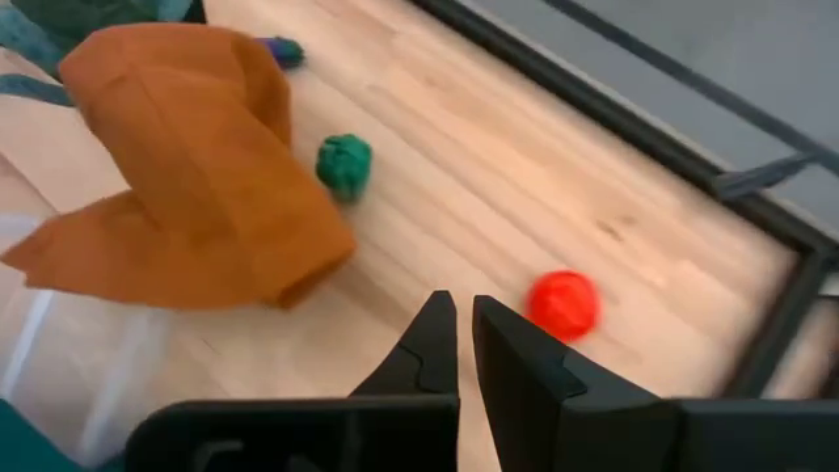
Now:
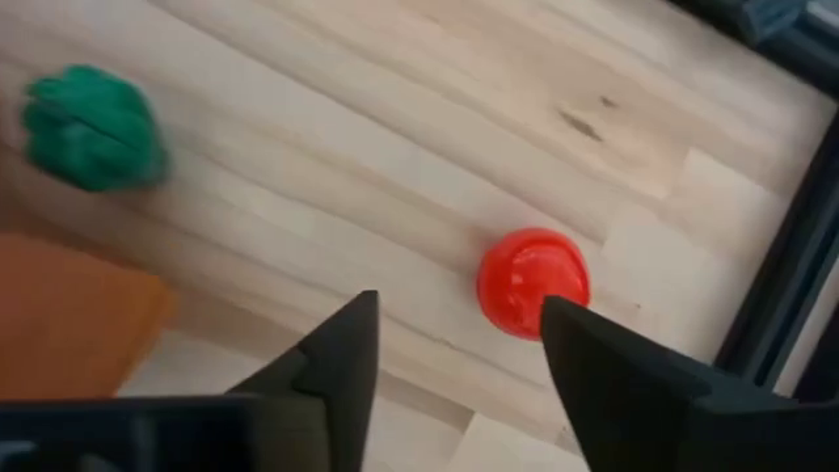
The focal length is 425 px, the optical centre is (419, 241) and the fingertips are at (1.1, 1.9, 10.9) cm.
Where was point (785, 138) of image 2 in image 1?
[756, 268]
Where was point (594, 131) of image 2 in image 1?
[618, 235]
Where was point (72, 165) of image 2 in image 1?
[336, 173]
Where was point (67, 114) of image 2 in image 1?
[344, 150]
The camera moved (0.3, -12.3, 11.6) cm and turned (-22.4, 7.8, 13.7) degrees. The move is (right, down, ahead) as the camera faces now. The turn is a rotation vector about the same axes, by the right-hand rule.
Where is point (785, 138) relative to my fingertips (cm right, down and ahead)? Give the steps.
Same point in image 1: (756, 268)
Lens distortion: small
With the camera's turn undone = (756, 268) rotated by (22.4, -7.8, -13.7) degrees = (672, 28)
Shift in x = 672 − 785 = -113 px
Pixels from centre = 672 − 419 = 253 px
Depth = (focal length × move right − pixels from centre × move ahead) ÷ shift = (425 × 0.3 − 253 × 11.6) ÷ (-113) = (127.5 − 2934.8) ÷ (-113) = -2807.3 ÷ (-113) = 24.8 cm
Right of the camera ≈ 21.6 cm
Down from the camera ≈ -6.1 cm
Offset = (right, down, depth) − fingertips = (21.6, -6.1, 24.8) − (1.1, 1.9, 10.9) = (20.5, -8.0, 13.9) cm
Between the fingers? no
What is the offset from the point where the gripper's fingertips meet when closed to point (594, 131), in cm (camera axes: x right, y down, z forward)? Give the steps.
Same point in image 1: (618, 235)
Lens distortion: small
With the camera's turn undone = (618, 235) rotated by (22.4, -7.8, -13.7) degrees = (540, 21)
Shift in y = 21 − 131 = -110 px
Pixels from centre = 21 − 241 = -220 px
Depth = (focal length × move down − pixels from centre × move ahead) ÷ shift = (425 × (-12.3) − (-220) × 11.6) ÷ (-110) = (-5227.5 − (-2552)) ÷ (-110) = -2675.5 ÷ (-110) = 24.3 cm
Right of the camera = (x − centre x) × depth ÷ focal length = (594 − 419) × 24.3 ÷ 425 = 10.0 cm
Down from the camera = (y − centre y) × depth ÷ focal length = (131 − 241) × 24.3 ÷ 425 = -6.3 cm
Offset = (right, down, depth) − fingertips = (10.0, -6.3, 24.3) − (1.1, 1.9, 10.9) = (8.9, -8.2, 13.4) cm
Between the fingers? no
